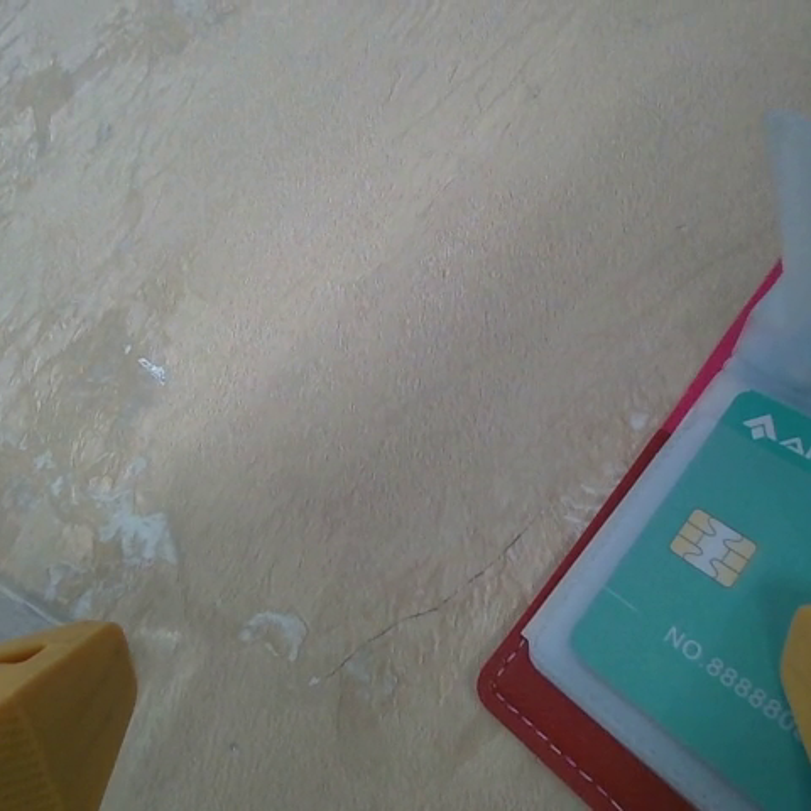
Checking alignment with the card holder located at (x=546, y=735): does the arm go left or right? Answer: I'd say right.
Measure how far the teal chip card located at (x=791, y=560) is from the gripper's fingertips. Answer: Around 5.4 centimeters, I'd say.
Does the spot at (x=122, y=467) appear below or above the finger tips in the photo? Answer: In the photo, the spot at (x=122, y=467) is above the finger tips.
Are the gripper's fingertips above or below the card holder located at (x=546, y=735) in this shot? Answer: The gripper's fingertips appear above the card holder located at (x=546, y=735) in the shot.
